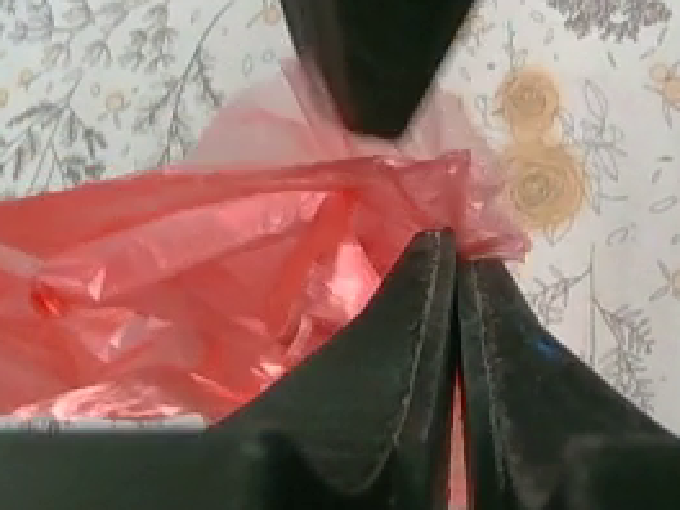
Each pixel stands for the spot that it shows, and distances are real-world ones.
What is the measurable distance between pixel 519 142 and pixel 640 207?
0.063 m

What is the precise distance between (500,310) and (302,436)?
0.037 m

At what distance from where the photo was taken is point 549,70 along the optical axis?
46.2cm

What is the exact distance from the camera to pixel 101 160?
0.511 metres

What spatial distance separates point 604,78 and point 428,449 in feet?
1.336

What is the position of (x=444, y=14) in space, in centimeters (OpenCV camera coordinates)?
(1.6, -3.7, 15.1)

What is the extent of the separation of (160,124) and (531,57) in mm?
185

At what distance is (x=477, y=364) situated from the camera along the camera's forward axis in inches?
3.82

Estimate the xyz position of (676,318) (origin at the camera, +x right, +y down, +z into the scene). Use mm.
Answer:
(142, 27, 418)

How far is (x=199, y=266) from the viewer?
15.8cm

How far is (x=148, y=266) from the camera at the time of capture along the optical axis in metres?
0.159

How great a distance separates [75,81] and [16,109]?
0.034m

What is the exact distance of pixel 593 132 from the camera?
448mm

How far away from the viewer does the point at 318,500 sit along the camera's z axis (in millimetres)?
41

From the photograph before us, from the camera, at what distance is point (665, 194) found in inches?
17.00

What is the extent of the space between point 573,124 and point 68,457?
436 millimetres

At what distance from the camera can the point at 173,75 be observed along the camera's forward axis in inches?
20.23

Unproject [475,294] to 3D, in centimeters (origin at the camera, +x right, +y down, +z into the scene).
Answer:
(1.6, 0.4, 11.6)
